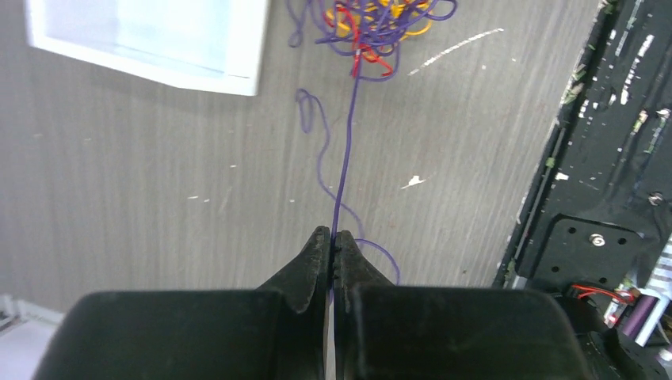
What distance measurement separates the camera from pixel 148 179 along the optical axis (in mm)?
395

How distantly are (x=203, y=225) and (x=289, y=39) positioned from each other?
227 millimetres

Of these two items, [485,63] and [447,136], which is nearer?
[485,63]

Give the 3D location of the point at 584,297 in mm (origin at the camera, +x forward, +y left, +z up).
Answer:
(308, -226, -96)

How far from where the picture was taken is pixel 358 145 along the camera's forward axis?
32.8 centimetres

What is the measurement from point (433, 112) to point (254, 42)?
16.4 centimetres

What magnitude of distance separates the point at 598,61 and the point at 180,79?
0.328 meters

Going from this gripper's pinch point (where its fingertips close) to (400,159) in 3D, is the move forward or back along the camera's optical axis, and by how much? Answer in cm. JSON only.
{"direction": "forward", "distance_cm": 17.4}

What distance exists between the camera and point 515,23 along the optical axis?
270 mm

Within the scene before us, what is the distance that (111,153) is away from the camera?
0.395 m

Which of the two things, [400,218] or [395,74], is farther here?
[400,218]

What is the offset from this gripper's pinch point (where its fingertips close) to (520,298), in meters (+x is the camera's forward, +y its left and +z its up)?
(-0.115, -0.021, 0.007)

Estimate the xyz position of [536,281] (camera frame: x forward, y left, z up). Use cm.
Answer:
(32.2, -19.0, -8.5)

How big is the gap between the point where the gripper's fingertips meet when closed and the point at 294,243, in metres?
0.235

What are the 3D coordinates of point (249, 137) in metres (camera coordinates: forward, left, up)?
(0.350, 0.088, 0.056)

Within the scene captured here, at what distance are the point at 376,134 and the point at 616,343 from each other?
0.234 m

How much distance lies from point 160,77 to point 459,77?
0.801 feet

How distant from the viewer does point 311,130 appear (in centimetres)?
33.4

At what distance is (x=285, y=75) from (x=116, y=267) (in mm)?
345

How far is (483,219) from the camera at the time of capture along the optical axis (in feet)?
1.060

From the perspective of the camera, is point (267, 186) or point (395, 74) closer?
point (395, 74)

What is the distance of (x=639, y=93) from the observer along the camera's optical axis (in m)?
0.265

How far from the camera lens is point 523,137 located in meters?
0.294

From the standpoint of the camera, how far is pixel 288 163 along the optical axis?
0.350 metres

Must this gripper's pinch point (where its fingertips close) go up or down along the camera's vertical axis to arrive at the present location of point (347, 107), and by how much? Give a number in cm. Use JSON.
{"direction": "up", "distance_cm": 9.7}
